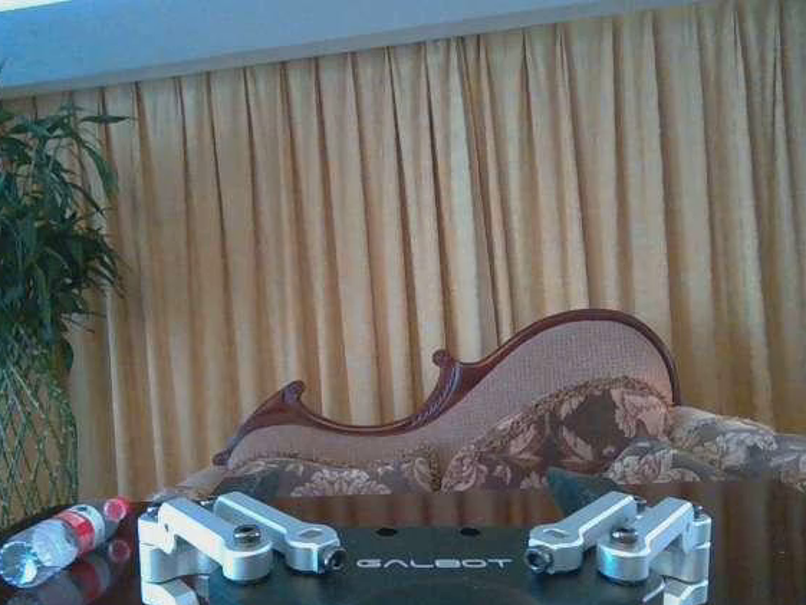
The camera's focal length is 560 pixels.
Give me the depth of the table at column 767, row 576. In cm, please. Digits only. 55.7
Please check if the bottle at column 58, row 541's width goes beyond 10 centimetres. Nope.
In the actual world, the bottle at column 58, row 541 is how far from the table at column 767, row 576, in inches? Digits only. 31.4
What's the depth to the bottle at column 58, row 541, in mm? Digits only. 685
